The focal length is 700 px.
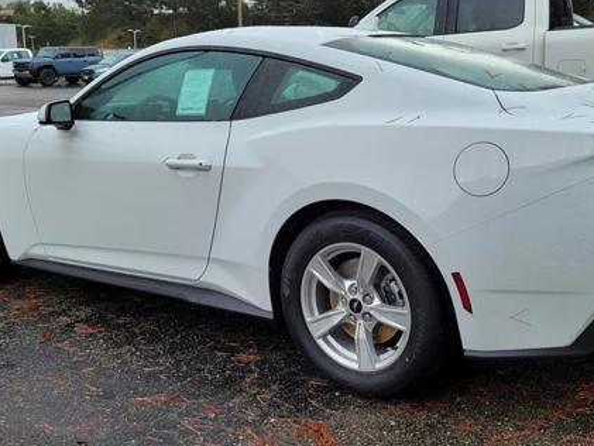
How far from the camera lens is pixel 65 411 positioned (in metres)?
2.92

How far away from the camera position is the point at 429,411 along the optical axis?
2.75 m

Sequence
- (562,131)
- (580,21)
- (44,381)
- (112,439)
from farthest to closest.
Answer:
(580,21)
(44,381)
(112,439)
(562,131)

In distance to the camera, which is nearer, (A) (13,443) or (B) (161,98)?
(A) (13,443)

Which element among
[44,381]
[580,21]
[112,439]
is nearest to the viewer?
[112,439]

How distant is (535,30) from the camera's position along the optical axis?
7.23 m

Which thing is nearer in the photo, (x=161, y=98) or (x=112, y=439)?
(x=112, y=439)

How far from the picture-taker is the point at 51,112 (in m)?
3.79

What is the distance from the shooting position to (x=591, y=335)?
7.57 feet

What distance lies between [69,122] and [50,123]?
5.3 inches

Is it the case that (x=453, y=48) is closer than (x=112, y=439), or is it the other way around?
(x=112, y=439)

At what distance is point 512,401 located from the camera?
280 cm

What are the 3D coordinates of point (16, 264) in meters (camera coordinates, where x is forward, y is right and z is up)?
(4.44, -1.72, -0.25)

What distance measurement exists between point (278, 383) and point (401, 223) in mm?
973

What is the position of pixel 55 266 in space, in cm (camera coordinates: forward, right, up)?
(403, -135, -24)

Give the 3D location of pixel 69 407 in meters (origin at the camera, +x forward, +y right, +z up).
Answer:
(2.96, -0.93, -0.75)

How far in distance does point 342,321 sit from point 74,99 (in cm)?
206

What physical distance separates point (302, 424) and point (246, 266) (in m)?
0.73

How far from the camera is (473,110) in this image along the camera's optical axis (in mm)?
2514

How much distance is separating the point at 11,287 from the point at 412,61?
298 centimetres

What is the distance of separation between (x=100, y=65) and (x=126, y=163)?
32459mm

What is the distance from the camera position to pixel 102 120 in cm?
373

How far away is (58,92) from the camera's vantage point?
3153 cm
